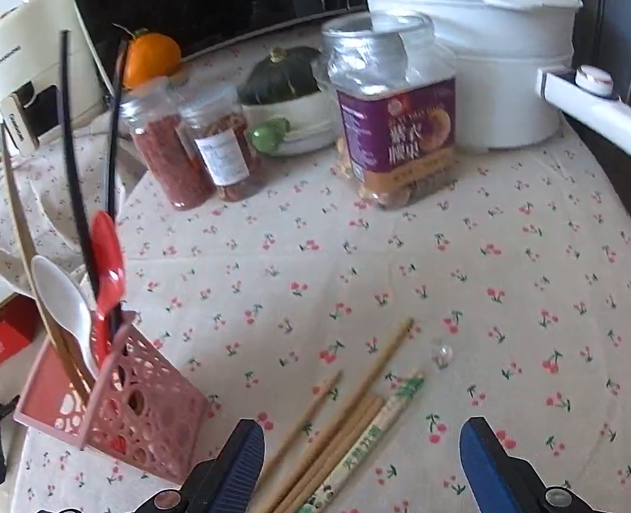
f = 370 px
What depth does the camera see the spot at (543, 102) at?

29.9 centimeters

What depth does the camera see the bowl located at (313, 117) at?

37.4 centimeters

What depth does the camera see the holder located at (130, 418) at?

16.9 centimeters

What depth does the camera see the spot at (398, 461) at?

18.6 centimeters

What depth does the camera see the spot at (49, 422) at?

16.8 centimeters

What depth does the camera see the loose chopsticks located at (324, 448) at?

19.9 centimeters

